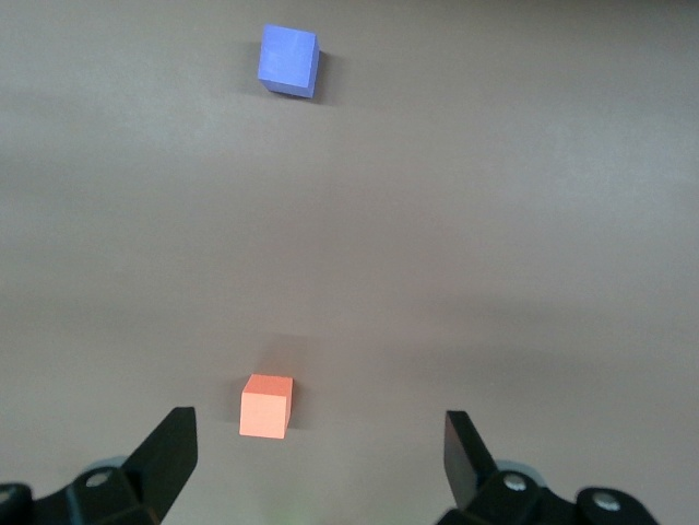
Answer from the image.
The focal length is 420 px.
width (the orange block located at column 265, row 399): 0.064 metres.
